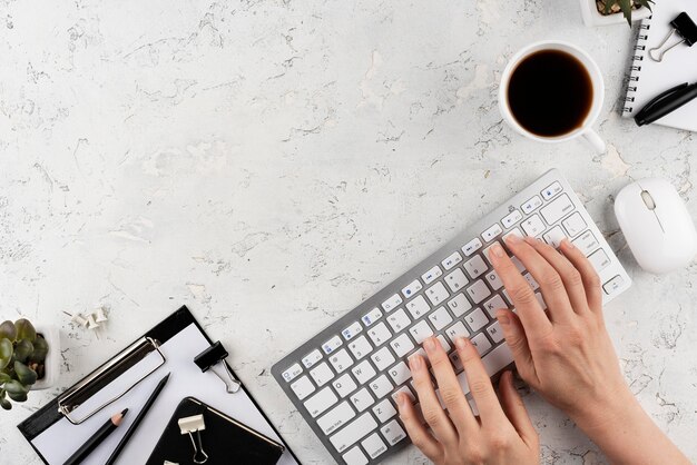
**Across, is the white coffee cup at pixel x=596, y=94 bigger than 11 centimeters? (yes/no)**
no

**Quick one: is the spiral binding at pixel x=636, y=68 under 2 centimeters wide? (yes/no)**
yes

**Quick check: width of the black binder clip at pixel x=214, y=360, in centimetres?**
2.6 centimeters

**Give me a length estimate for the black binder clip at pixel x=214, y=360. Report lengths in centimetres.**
4.3 centimeters

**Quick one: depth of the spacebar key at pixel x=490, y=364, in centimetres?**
80.2 centimeters

